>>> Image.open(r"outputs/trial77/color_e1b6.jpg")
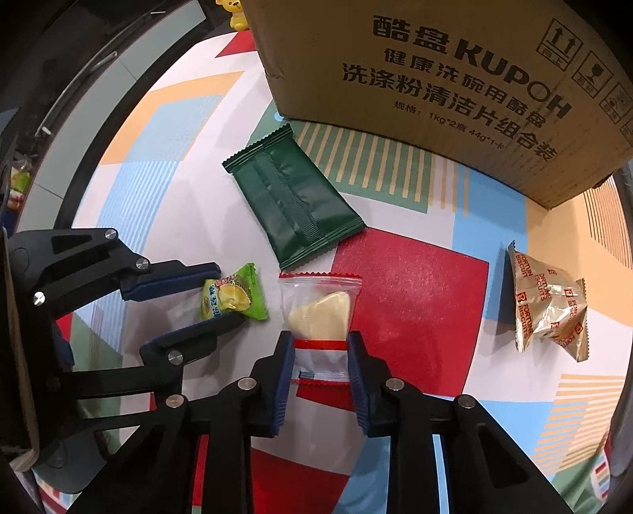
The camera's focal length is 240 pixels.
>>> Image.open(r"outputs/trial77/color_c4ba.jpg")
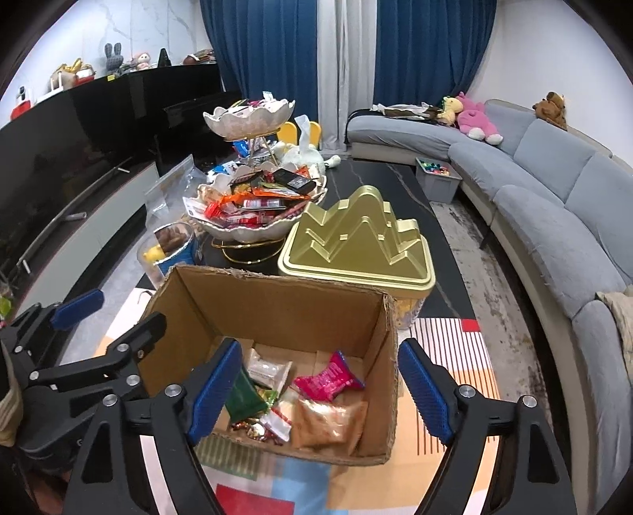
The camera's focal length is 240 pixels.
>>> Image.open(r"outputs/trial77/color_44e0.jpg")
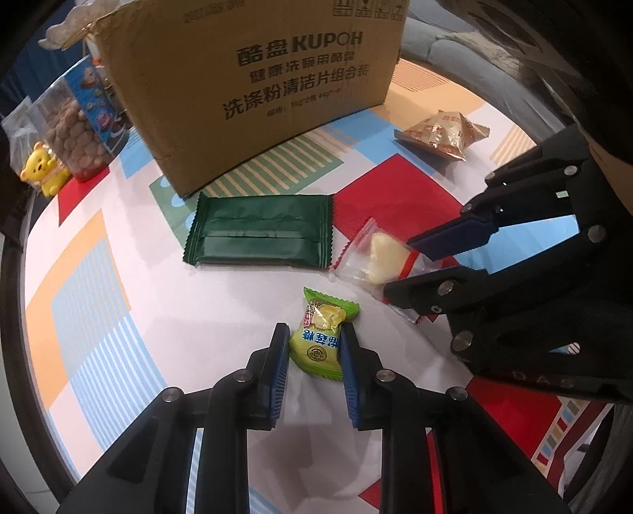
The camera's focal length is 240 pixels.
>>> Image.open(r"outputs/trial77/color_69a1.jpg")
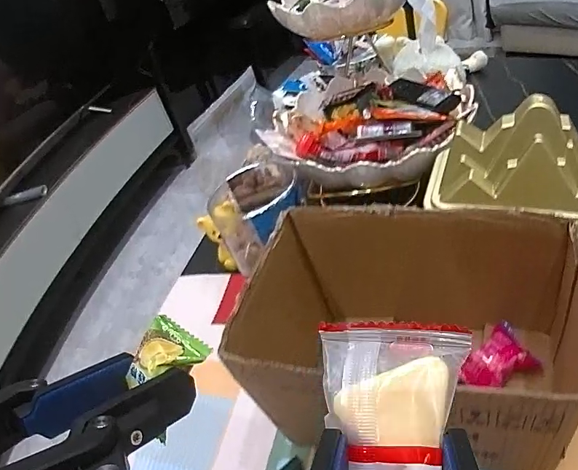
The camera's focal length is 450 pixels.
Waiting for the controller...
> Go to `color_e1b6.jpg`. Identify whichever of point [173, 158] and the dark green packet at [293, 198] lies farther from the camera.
point [173, 158]
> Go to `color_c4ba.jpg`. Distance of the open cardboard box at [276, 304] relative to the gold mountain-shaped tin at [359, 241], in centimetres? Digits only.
12.0
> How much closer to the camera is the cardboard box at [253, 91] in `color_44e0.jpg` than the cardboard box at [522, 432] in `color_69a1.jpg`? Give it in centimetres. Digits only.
9.7
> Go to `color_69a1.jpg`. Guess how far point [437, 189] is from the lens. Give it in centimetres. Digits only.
42.1
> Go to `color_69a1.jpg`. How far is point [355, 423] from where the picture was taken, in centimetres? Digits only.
11.1
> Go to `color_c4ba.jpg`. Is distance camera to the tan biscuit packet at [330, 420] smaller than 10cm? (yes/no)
no
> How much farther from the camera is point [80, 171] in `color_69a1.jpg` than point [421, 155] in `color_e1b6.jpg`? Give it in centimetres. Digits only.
124.6
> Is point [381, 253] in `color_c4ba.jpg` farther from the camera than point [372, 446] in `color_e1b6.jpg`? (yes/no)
yes
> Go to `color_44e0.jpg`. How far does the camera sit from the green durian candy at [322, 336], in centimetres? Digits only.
11.2
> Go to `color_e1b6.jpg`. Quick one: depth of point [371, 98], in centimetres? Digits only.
11.5
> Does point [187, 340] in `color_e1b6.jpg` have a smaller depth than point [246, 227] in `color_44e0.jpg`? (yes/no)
yes
